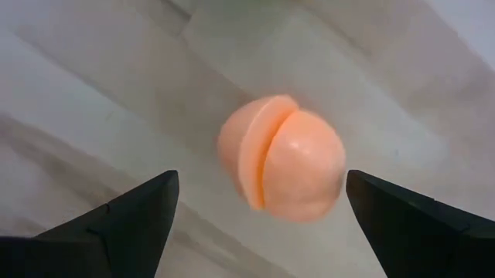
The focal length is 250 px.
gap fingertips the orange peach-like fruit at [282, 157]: 15 millimeters
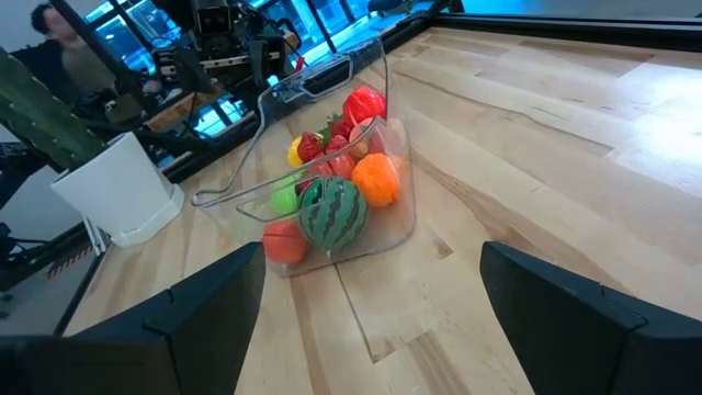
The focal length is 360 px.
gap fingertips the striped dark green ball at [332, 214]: 180 millimeters
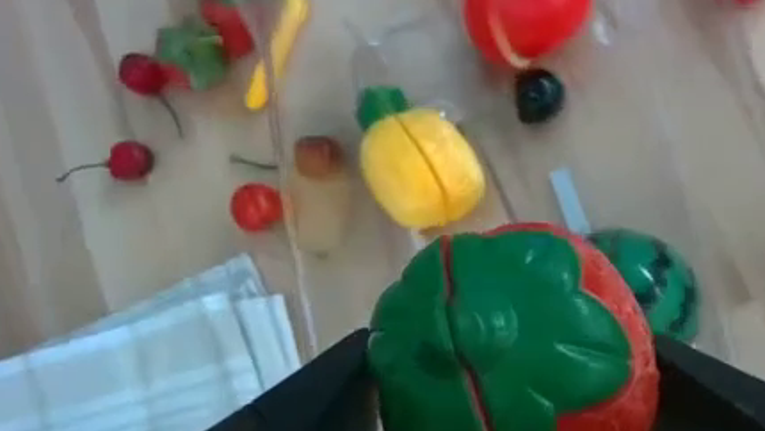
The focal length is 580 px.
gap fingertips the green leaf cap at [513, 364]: 32 millimeters
